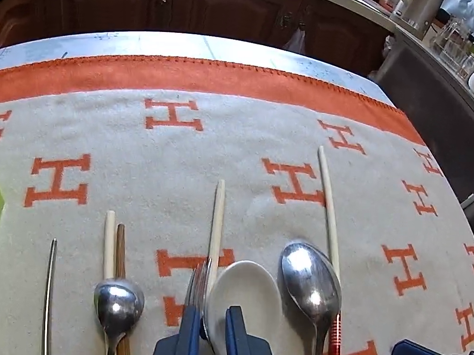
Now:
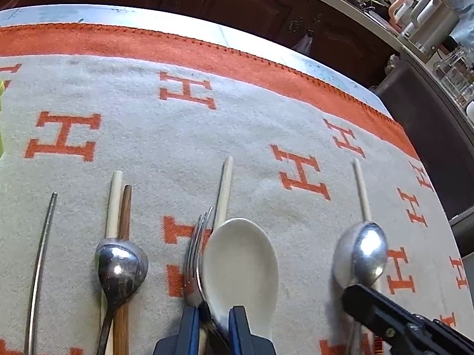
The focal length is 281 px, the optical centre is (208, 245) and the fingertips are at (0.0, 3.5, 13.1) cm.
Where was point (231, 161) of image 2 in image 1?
[224, 184]
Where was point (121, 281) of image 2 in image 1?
[120, 317]
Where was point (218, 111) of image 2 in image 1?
[205, 132]
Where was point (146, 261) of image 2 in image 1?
[142, 296]
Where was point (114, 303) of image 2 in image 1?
[115, 337]
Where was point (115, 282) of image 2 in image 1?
[115, 318]
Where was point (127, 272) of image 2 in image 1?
[125, 308]
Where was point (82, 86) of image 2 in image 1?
[70, 127]
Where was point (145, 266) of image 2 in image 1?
[141, 301]
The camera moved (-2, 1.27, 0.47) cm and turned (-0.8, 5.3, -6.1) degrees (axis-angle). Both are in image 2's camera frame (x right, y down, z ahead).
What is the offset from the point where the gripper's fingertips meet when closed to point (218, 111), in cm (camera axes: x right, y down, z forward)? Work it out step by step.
In image 1: (205, 132)
Lens distortion: large, but it has little effect on this depth
Corrected for the turn = (205, 132) rotated by (0.8, -5.3, 6.1) degrees = (191, 126)
Disparity in x = 191 - 218 = -27 px
Pixels from centre = 191 - 208 = -17 px
Depth = (focal length * move right - pixels from centre * move ahead) / disparity = (281 * (-2) - (-17) * 0.47) / (-27) = (-562 - (-7.99)) / (-27) = -554.01 / (-27) = 20.5 cm
Right of the camera ~ 0.8 cm
Down from the camera ~ -10.6 cm
Offset = (right, down, depth) - fingertips = (0.8, -10.6, 20.5) - (0.0, 3.5, 13.1) = (0.8, -14.1, 7.4) cm
Between the fingers? no
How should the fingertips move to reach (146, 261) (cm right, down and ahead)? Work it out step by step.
In image 1: (142, 296)
Lens distortion: small
Corrected for the turn = (142, 296) rotated by (0.8, -5.3, 6.1) degrees = (109, 284)
Disparity in x = 109 - 146 = -37 px
Pixels from centre = 109 - 208 = -99 px
Depth = (focal length * move right - pixels from centre * move ahead) / disparity = (281 * (-2) - (-99) * 0.47) / (-37) = (-562 - (-46.53)) / (-37) = -515.47 / (-37) = 13.9 cm
Right of the camera = (x - centre x) * depth / focal length = (146 - 208) * 13.9 / 281 = -3.1 cm
Down from the camera = (y - centre y) * depth / focal length = (261 - 245) * 13.9 / 281 = 0.8 cm
Offset = (right, down, depth) - fingertips = (-3.1, 0.8, 13.9) - (0.0, 3.5, 13.1) = (-3.1, -2.7, 0.8) cm
Between the fingers? no
